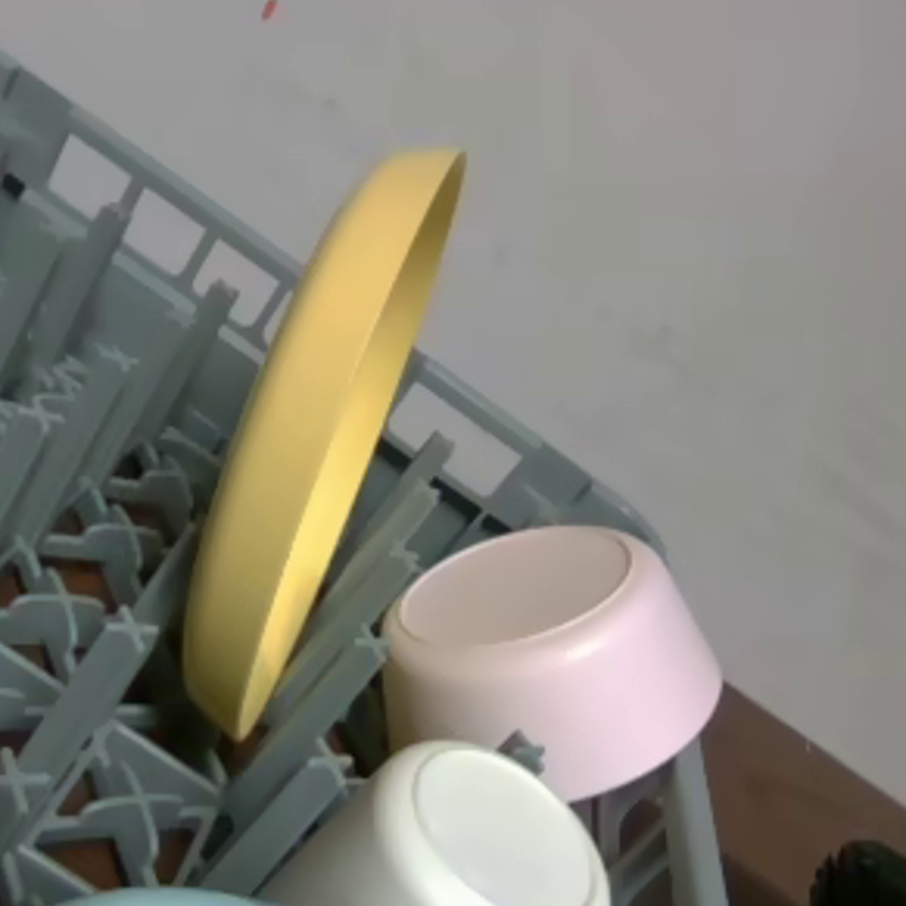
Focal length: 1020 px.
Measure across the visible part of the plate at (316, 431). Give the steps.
Real size ≈ 15.8 cm
Opposite edges: (200, 711), (418, 151)
Apparent size = √((418 − 200)² + (711 − 151)²) = 601 px
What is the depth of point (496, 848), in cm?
20.6
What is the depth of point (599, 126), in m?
0.526
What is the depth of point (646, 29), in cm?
50.4
